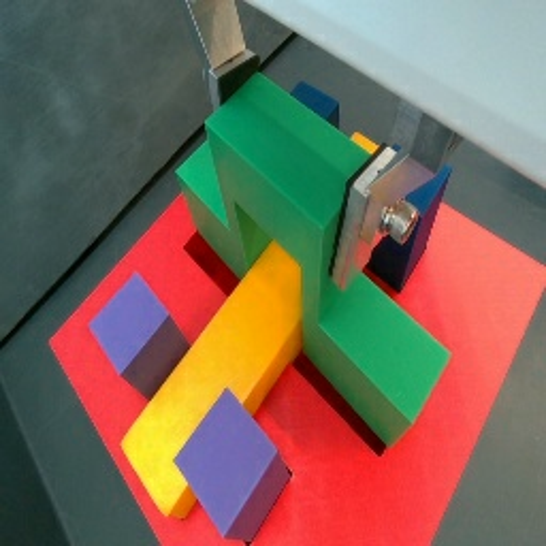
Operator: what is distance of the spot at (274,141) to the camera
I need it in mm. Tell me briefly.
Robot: The camera is separated from the spot at (274,141) by 133 millimetres.
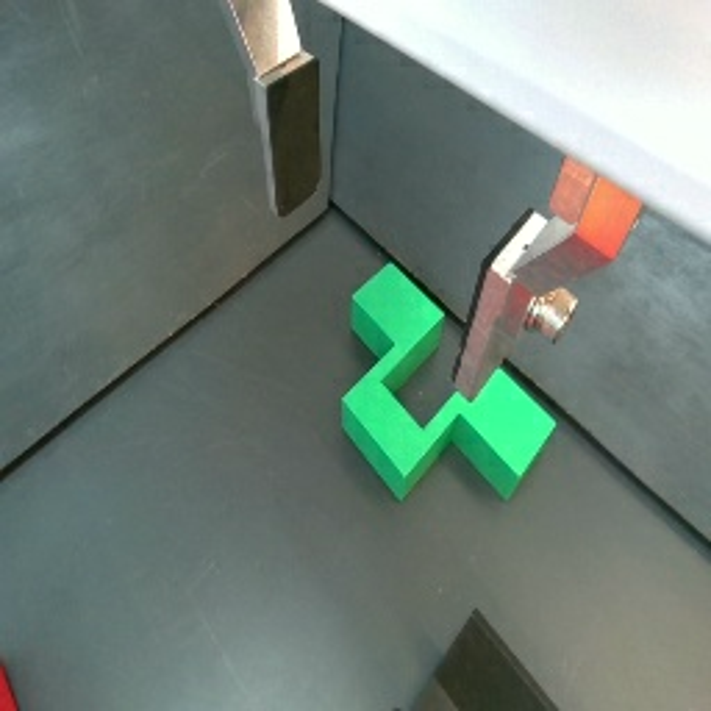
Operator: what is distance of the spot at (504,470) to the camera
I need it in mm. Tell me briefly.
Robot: The camera is separated from the spot at (504,470) by 289 millimetres.
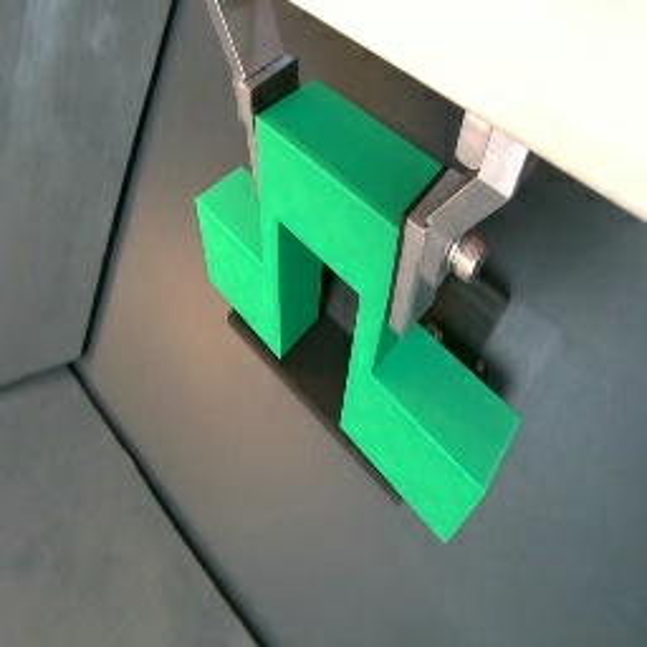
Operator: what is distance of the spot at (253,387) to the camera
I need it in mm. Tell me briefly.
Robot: The camera is separated from the spot at (253,387) by 268 millimetres.
